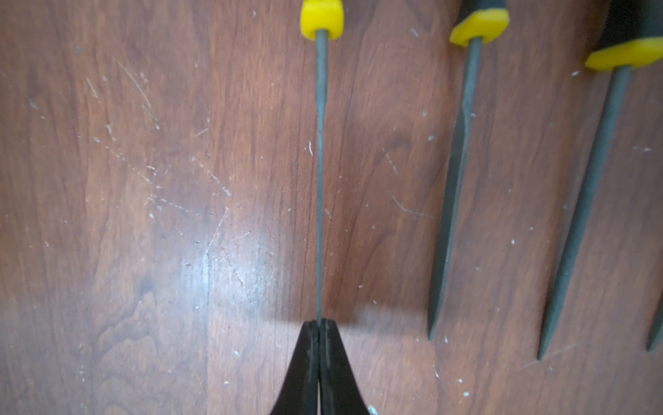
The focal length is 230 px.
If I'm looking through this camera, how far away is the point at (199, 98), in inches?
3.7in, roughly.
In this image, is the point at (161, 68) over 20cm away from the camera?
no
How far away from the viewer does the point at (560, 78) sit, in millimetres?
The point at (560, 78) sits about 88mm away.
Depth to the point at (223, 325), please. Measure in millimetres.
The camera is 114mm from the point at (223, 325).
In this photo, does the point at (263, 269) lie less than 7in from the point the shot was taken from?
yes
